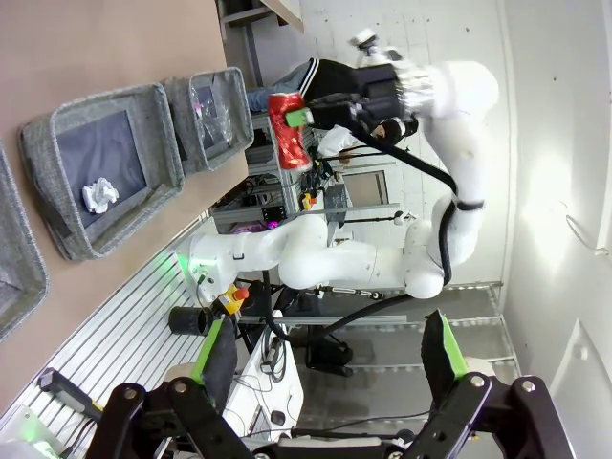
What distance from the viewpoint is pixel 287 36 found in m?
2.981

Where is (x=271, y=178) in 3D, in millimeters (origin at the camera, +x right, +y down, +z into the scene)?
(-316, -481, 2841)

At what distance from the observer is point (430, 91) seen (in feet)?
1.571

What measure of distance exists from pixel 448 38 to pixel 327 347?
3.061m

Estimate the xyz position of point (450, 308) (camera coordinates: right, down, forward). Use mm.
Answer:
(1691, 860, 3853)

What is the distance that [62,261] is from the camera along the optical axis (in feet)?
1.412

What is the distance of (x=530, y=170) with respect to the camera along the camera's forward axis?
2.752 metres

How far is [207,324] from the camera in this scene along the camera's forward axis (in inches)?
36.43

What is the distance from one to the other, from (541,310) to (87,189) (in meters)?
3.311

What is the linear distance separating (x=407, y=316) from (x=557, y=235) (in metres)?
2.121

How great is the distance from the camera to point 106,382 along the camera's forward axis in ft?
2.083

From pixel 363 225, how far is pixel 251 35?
2327mm

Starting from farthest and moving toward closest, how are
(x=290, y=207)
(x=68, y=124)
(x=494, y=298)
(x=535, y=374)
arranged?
(x=494, y=298)
(x=535, y=374)
(x=290, y=207)
(x=68, y=124)

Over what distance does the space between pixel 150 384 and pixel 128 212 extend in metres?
0.479

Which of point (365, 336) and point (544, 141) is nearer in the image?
point (544, 141)

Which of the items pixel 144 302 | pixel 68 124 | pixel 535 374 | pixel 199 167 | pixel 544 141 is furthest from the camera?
pixel 535 374

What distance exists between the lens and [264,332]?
4.132 ft

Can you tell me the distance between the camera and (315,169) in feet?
8.354

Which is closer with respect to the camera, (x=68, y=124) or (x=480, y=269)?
(x=68, y=124)

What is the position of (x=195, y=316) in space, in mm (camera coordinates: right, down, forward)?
(-309, 217, 893)

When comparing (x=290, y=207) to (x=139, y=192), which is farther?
(x=290, y=207)

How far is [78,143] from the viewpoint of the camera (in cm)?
45.6

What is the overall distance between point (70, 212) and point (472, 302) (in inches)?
166.35
